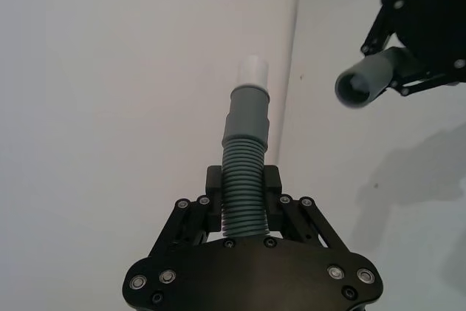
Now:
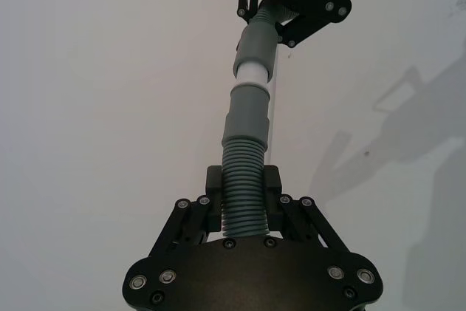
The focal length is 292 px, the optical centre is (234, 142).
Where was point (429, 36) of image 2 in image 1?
hidden
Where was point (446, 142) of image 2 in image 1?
[463, 188]
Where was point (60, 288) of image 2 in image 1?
[49, 285]
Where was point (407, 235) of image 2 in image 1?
[414, 277]
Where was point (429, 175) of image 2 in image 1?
[443, 218]
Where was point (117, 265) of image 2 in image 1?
[110, 267]
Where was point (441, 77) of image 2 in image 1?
[463, 120]
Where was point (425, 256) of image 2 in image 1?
[432, 302]
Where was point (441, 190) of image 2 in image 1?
[454, 236]
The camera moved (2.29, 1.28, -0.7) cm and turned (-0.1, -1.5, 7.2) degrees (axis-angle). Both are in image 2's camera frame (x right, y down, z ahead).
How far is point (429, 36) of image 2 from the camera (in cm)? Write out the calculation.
In image 1: hidden, so can't triangulate
Estimated depth: about 30.5 cm
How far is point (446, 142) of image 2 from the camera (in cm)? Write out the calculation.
In image 1: (463, 188)
Lens distortion: small
With the camera's turn undone = (463, 188) rotated by (0.1, 1.5, -7.2) degrees = (480, 158)
Disparity in x = 480 - 446 = 34 px
Pixels from centre = 480 - 234 = 246 px
Depth = (focal length * move right - pixels from centre * move ahead) / disparity = (292 * 2.29 - 246 * (-0.7)) / 34 = (668.68 - (-172.2)) / 34 = 840.88 / 34 = 24.7 cm
